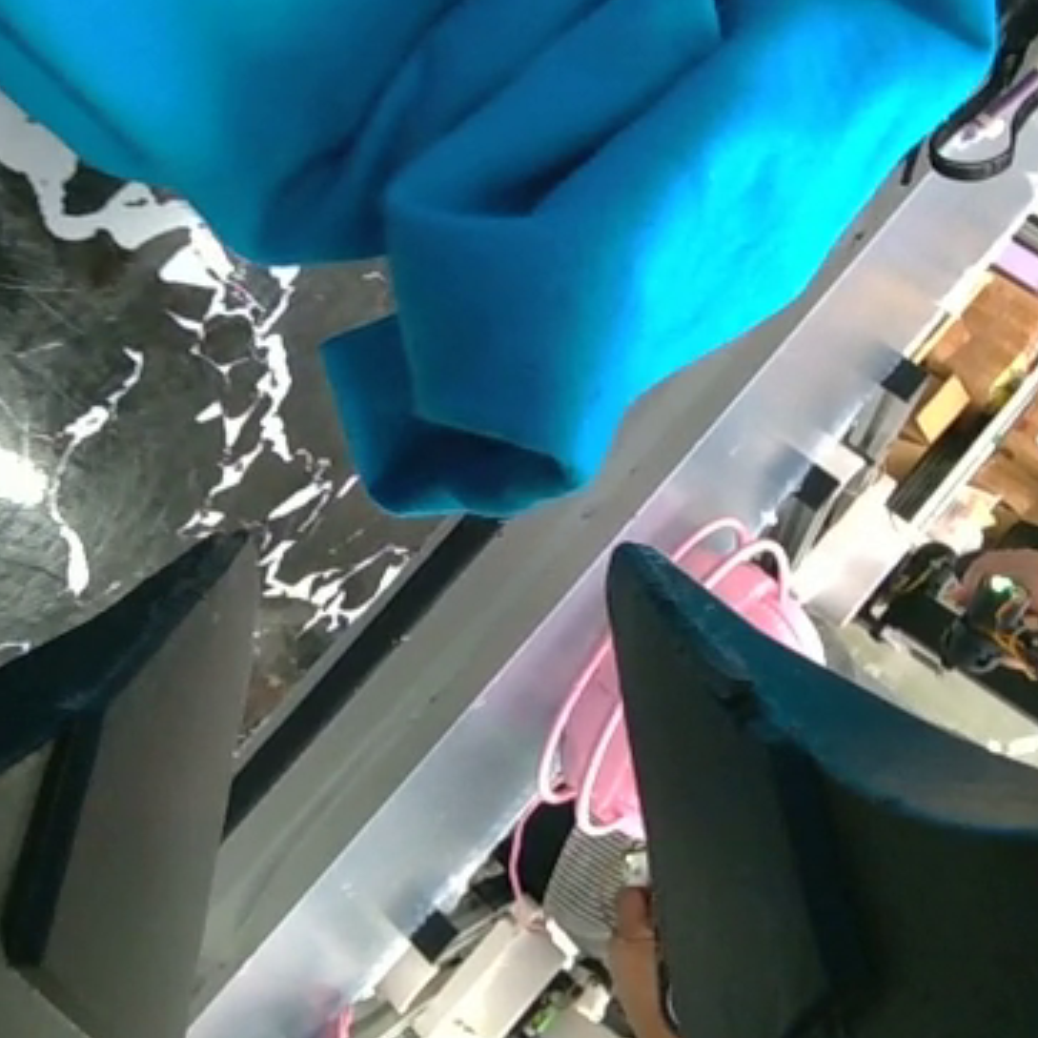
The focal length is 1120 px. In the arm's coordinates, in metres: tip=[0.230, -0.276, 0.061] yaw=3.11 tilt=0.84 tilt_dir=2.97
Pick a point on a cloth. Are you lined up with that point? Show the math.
Cloth: pixel (570, 18)
Going straight down, the gripper lands at: (189, 361)
Gap right in the image ≈ 0.042 m
Gap up in the image ≈ 0.053 m
Image right, in the arm's axes = (cos(yaw), sin(yaw)) = (cos(3.11), sin(3.11)) = (-1.000, 0.032)
Image up, in the arm's axes = (-sin(yaw), cos(yaw)) = (-0.032, -1.000)
Move = gap right × image right + gap up × image up = 0.042 × (-1.000, 0.032) + 0.053 × (-0.032, -1.000) = (-0.044, -0.052) m
Goal = tip + move = (0.230, -0.276) + (-0.044, -0.052) = (0.186, -0.328) m
Length of the move = √((-0.044)² + (-0.052)²) = 0.068 m
Lined up (within 0.02 m)? 0.068 ≥ 0.02, so no
